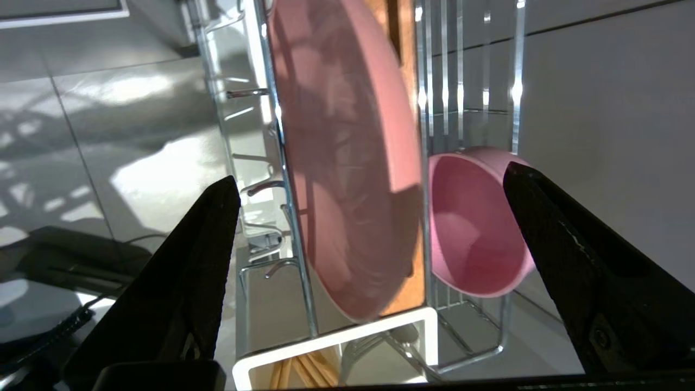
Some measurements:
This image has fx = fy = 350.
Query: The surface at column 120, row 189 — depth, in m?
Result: 0.770 m.
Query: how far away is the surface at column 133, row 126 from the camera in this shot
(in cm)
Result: 77.0 cm.
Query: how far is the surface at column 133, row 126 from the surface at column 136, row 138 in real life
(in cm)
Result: 2.5 cm.
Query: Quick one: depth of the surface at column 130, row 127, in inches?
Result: 30.2 in.
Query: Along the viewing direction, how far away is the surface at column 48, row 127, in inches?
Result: 28.2 in.
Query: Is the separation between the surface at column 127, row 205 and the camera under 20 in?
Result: No.
